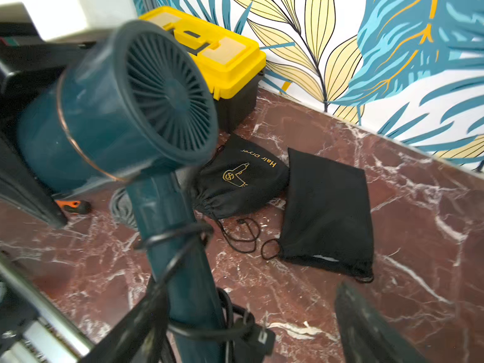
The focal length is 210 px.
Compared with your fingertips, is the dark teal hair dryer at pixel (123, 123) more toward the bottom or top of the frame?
The dark teal hair dryer at pixel (123, 123) is closer to the top edge than the fingertips.
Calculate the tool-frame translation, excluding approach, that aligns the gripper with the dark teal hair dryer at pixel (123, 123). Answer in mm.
Shift 53 millimeters left and 66 millimeters up.
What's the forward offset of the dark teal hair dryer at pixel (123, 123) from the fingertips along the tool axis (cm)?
Something like 2 centimeters.
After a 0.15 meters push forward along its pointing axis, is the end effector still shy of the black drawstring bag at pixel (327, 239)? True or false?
True
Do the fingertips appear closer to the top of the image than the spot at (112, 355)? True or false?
True.
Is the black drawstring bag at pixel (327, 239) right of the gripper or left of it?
The answer is right.
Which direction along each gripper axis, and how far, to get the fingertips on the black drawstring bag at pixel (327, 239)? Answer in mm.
Go 154 millimeters right, 215 millimeters down and 266 millimeters forward.
